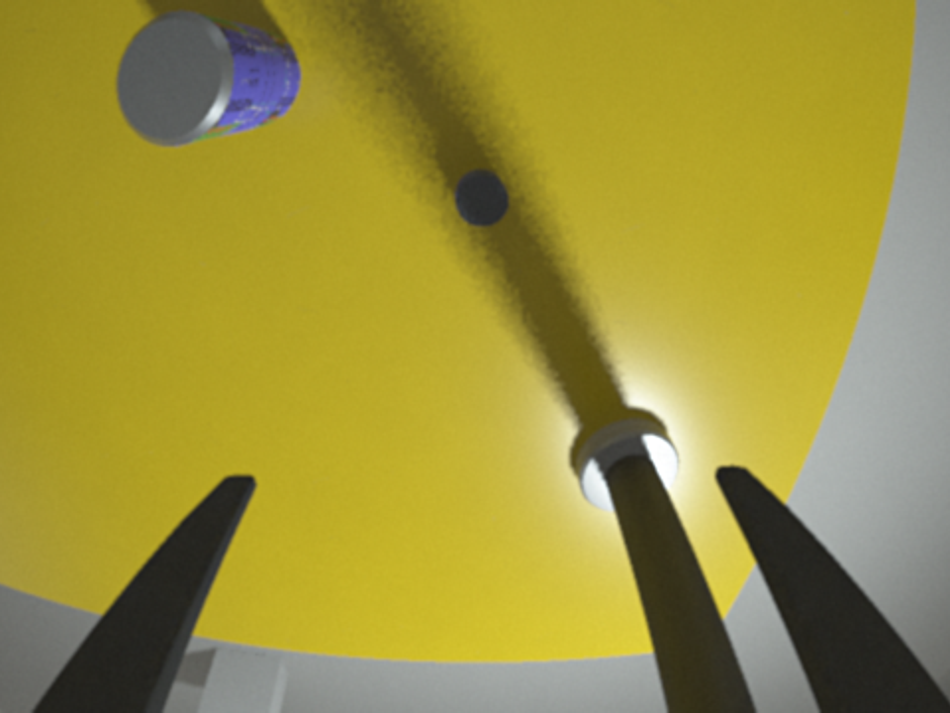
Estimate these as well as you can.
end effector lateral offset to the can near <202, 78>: 12.5 centimeters left.
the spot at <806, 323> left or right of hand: Right.
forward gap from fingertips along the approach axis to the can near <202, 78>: 14.6 centimeters.
